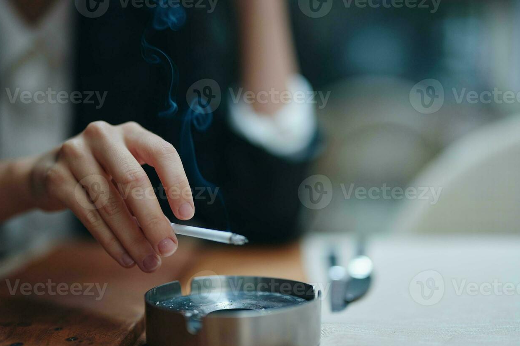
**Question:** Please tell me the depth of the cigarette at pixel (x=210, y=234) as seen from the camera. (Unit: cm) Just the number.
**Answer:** 51.5

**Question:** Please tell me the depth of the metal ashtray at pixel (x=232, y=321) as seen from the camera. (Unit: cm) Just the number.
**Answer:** 42.7

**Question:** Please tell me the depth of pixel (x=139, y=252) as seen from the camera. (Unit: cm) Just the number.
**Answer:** 53.7

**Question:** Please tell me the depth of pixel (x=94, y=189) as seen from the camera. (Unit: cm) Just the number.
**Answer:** 53.8

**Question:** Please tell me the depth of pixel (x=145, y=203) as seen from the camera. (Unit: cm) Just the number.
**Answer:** 51.1

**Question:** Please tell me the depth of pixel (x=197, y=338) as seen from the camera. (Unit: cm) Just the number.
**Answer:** 43.5

